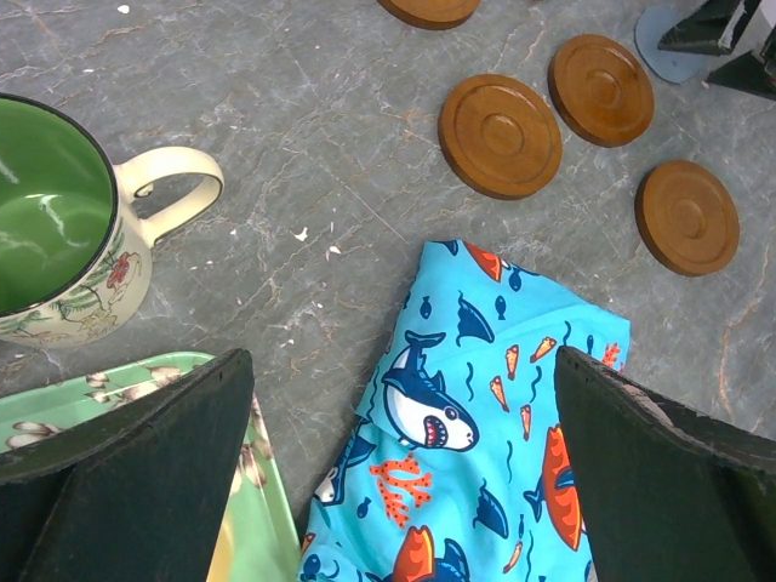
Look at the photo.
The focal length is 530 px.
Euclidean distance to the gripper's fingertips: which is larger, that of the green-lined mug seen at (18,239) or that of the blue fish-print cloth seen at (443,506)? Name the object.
The green-lined mug.
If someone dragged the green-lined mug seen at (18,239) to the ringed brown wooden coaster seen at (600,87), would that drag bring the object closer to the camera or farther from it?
Farther.
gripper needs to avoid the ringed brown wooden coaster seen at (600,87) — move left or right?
Left.
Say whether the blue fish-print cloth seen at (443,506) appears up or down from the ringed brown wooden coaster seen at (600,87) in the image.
Down.
